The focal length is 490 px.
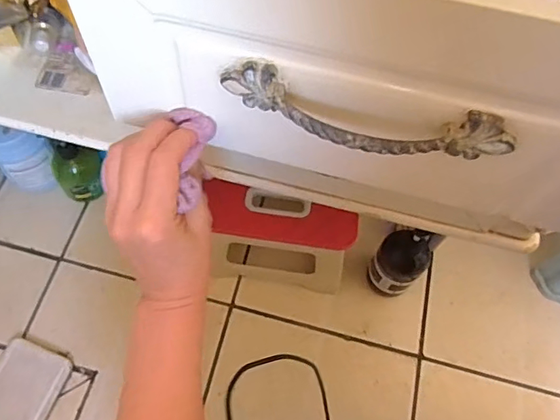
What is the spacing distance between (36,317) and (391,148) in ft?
2.468

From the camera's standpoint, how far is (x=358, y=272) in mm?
847

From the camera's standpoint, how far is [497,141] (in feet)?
0.870

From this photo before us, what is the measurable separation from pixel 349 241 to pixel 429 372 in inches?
11.30

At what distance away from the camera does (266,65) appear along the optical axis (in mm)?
260

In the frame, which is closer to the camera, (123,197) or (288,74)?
(288,74)

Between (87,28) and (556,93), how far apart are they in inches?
9.76

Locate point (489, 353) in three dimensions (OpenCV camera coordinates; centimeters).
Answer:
(33.2, 22.8, 81.5)

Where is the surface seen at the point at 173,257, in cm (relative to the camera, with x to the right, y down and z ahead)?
(-6.7, 3.0, 30.5)

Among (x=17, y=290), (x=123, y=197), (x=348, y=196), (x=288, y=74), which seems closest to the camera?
(x=288, y=74)

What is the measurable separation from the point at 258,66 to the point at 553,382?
0.782 meters

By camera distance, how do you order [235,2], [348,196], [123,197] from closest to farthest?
[235,2] < [123,197] < [348,196]

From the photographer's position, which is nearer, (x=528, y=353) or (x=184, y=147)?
(x=184, y=147)

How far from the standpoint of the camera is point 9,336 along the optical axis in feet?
2.564

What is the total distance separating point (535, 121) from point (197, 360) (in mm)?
250

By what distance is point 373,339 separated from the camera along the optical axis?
810 mm

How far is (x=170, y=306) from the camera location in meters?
0.316

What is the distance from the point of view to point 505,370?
31.83 inches

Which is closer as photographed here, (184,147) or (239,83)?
(239,83)

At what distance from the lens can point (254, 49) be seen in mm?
256

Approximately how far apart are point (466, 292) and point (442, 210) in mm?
389

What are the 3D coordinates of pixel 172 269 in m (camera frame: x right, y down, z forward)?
(-0.069, 0.038, 0.309)

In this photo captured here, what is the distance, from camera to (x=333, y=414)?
76.3 centimetres
